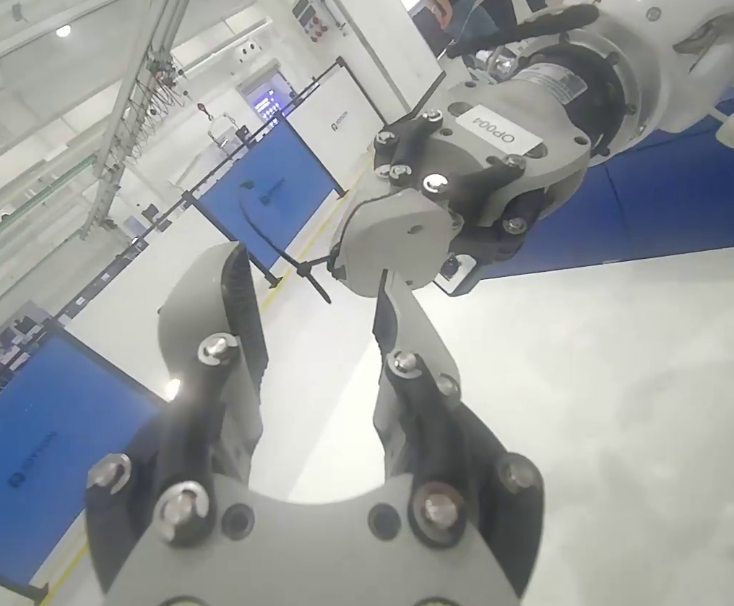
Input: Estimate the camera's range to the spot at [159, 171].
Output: Estimated at 465.5 cm.
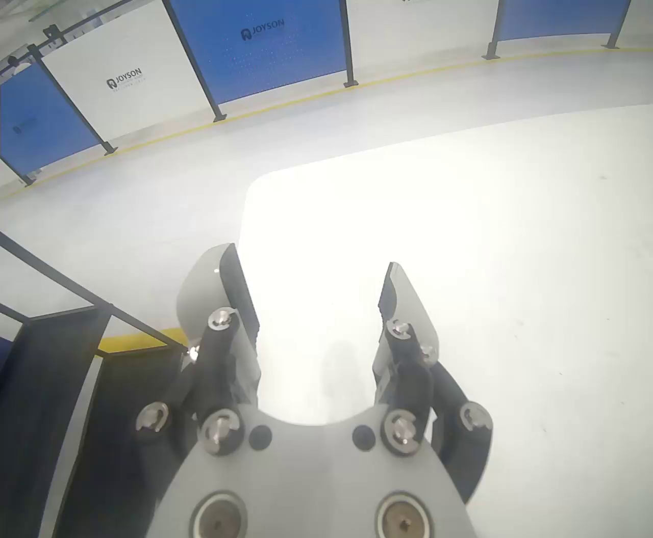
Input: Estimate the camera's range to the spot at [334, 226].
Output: Estimated at 35.5 cm.
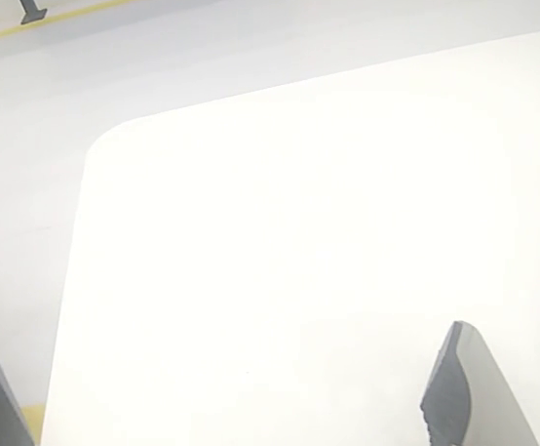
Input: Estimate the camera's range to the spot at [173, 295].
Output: Estimated at 32.3 cm.
